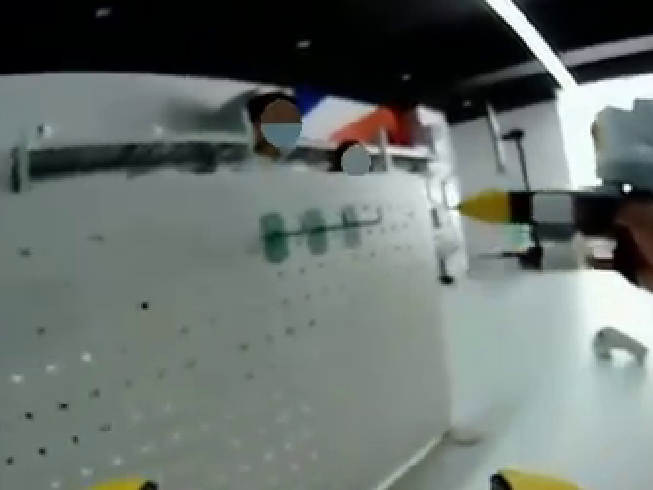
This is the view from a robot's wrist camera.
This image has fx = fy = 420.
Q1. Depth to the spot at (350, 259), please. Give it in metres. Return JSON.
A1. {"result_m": 0.433}

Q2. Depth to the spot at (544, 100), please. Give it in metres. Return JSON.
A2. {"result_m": 4.606}

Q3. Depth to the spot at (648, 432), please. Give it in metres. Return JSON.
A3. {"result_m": 0.389}

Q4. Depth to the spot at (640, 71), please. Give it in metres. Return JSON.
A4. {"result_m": 3.635}

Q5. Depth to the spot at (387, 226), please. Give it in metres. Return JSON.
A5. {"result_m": 0.483}

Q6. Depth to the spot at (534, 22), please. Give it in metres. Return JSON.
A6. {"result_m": 3.311}

